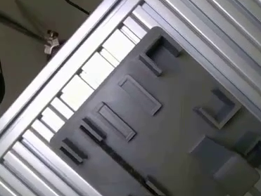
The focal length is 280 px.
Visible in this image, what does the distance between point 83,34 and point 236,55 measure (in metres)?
0.195

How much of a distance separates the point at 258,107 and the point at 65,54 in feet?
0.844

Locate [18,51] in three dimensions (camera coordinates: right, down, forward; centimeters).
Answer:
(-46.2, -19.3, 117.0)

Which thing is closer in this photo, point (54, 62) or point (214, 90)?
point (214, 90)

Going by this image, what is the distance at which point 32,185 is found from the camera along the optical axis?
363 millimetres

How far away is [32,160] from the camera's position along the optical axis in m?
0.364

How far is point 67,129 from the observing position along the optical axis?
13.84 inches

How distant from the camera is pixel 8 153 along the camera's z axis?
36.5 cm

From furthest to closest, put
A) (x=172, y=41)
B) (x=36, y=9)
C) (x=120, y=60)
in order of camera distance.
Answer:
1. (x=36, y=9)
2. (x=120, y=60)
3. (x=172, y=41)

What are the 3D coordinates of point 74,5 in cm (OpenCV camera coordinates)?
(-22.5, -36.7, 114.5)

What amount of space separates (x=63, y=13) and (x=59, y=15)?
0.76 inches

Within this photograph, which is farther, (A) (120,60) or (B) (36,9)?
(B) (36,9)

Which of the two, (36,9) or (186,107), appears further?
(36,9)

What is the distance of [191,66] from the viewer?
0.349 metres

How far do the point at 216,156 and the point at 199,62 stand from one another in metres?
0.146

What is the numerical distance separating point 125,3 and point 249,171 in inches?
9.92

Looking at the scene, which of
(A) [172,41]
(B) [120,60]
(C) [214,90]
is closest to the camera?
(A) [172,41]

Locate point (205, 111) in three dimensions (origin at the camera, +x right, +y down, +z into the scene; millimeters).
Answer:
(86, 15, 317)

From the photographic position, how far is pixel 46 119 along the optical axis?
14.35 inches

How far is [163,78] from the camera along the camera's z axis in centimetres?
34.9

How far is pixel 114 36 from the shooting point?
36.1 centimetres

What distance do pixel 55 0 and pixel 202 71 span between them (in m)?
0.976

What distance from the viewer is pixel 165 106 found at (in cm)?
34.9
